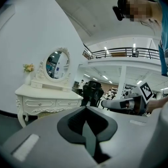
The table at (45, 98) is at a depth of 0.47 m.
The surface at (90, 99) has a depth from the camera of 1.17 m.
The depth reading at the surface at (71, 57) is 0.99 m.
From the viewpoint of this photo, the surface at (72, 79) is 1.15 m away.
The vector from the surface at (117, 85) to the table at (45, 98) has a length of 5.47 m.
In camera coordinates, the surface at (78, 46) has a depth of 1.06 m.
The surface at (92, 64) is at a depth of 3.19 m.
